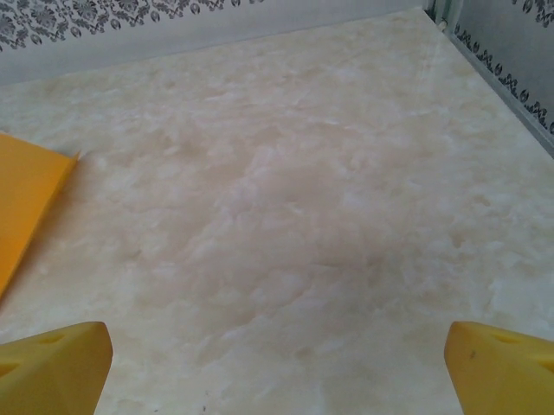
**Question:** If I'm looking through this camera, how far away is pixel (474, 32) (mm)? Answer in a sentence.
**Answer:** That's 474 mm.

**Question:** Of pixel (474, 247) and pixel (11, 104), which one is farther from the camera? Answer in a sentence.
**Answer:** The farther one is pixel (11, 104).

**Question:** delta depth pixel (105, 165) vs pixel (223, 250) (mm)? Tell me briefly.
**Answer:** Approximately 84 mm.

**Question:** Check if pixel (113, 132) is closer to camera than pixel (527, 156).
**Answer:** No.

**Question:** Find the real distance, not the image one, between pixel (223, 250) and pixel (113, 132). Measure in mm. Answer in a sentence.
**Answer:** I'd say 230 mm.

**Question:** Distance between pixel (11, 104) and pixel (527, 156) please
Measure in mm. Tell me briefly.
**Answer:** Around 635 mm.

**Question:** In three-dimensional space, how far apart are pixel (474, 247) and pixel (474, 32) (mm)? Tell me briefly.
**Answer:** Just about 373 mm.

